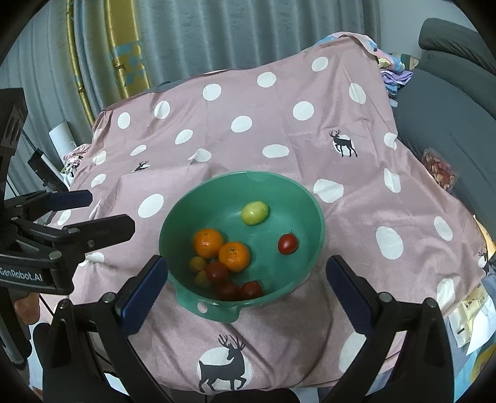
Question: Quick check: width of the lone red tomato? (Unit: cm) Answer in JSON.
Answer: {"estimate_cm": 3.2}

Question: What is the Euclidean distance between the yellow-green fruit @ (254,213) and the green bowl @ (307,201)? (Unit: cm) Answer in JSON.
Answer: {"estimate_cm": 8.8}

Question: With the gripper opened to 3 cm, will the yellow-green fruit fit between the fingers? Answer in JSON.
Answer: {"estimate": false}

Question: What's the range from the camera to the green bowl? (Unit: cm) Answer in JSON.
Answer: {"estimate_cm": 24.6}

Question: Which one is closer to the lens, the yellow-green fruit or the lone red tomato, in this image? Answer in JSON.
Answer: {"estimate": "lone red tomato"}

